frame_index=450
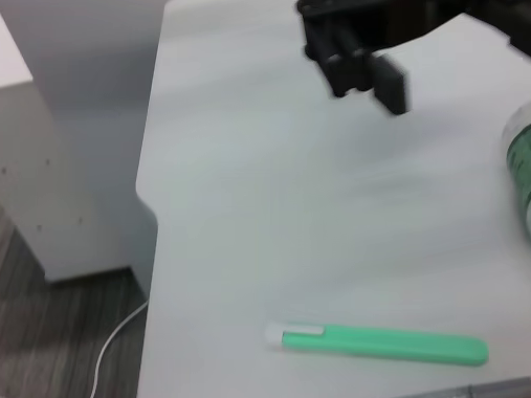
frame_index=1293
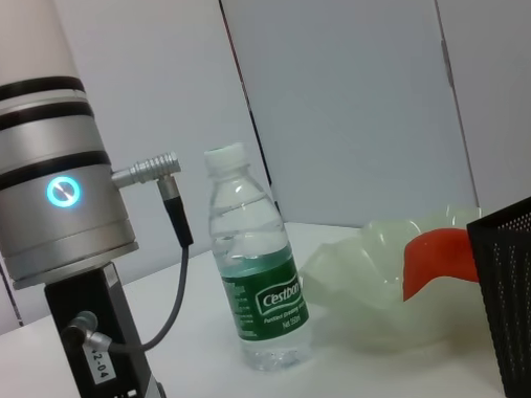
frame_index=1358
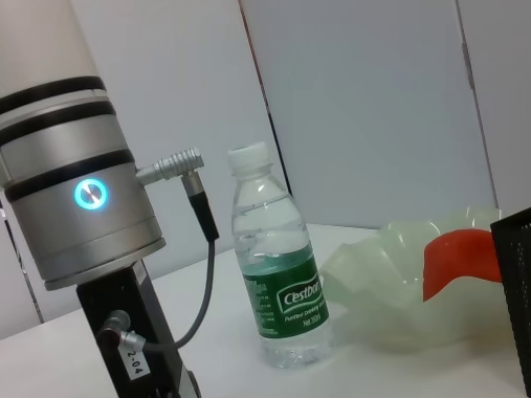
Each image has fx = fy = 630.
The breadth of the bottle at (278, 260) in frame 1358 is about 2.3 inches.
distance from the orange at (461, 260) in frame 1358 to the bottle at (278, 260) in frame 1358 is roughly 5.4 inches
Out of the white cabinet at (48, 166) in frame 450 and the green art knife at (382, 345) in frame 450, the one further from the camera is the white cabinet.
